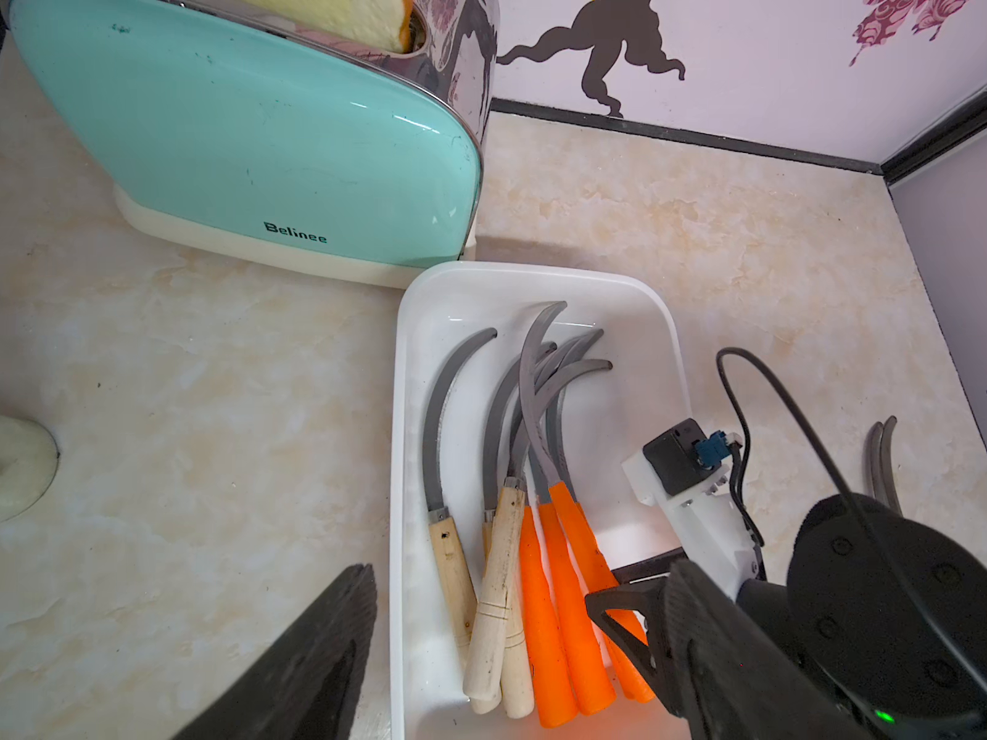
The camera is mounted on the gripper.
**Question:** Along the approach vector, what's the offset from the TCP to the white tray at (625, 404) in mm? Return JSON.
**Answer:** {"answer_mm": 287}

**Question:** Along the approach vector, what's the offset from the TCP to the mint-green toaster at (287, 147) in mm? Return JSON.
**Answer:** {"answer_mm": 199}

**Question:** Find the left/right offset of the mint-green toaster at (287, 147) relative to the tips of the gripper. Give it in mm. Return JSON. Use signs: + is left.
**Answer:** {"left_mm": 131}

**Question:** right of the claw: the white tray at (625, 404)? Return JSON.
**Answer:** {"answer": true}

